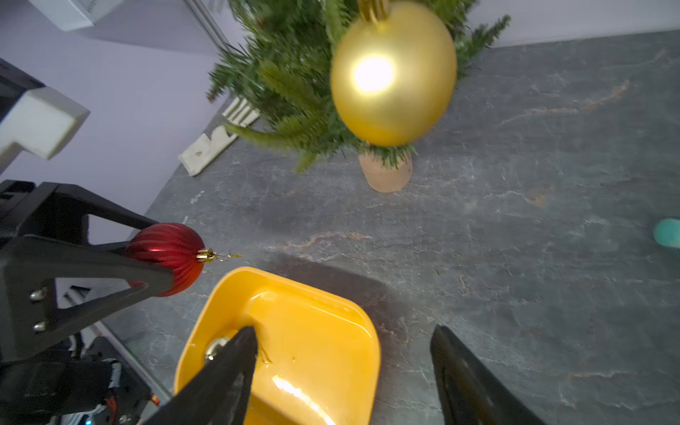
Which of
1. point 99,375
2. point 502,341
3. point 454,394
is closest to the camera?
point 454,394

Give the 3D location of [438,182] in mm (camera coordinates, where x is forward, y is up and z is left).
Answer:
(364, 35, -148)

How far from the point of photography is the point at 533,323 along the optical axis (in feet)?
0.82

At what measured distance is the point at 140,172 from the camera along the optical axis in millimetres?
619

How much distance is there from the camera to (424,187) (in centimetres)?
36.8

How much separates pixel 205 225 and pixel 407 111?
1.695ft

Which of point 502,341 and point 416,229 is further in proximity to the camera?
point 416,229

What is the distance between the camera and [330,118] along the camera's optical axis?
19.5 centimetres

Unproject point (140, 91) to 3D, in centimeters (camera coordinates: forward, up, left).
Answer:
(60.3, 27.3, 51.3)

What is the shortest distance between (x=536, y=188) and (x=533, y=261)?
0.09 meters

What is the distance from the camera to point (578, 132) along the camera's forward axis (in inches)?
12.81

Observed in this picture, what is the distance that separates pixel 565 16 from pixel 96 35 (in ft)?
3.08

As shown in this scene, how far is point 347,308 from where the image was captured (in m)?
0.28

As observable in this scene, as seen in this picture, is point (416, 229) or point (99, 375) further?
point (99, 375)

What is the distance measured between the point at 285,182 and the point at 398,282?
285mm

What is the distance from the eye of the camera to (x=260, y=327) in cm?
35.3

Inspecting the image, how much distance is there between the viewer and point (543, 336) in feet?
0.80

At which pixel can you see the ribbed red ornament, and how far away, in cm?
(165,257), 17.5 cm

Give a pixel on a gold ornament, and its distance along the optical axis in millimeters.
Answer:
[393,73], 96 millimeters
